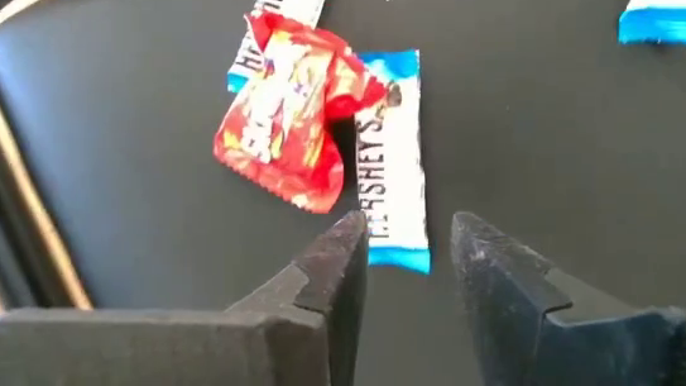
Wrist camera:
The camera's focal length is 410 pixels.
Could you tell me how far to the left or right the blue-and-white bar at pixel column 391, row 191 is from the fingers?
left by 4 mm
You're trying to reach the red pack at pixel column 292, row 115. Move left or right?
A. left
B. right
A.
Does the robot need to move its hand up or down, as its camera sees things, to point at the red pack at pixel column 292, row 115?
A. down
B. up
B.
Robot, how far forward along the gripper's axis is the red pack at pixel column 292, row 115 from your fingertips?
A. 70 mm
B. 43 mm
A.
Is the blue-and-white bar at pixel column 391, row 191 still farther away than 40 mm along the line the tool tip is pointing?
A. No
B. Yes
B.
